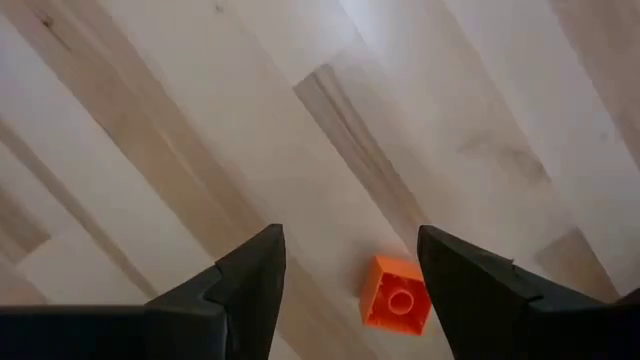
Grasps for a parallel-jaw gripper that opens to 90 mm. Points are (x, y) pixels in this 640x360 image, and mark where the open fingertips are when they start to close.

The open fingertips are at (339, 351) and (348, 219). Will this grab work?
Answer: No

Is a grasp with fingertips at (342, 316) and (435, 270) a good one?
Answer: Yes

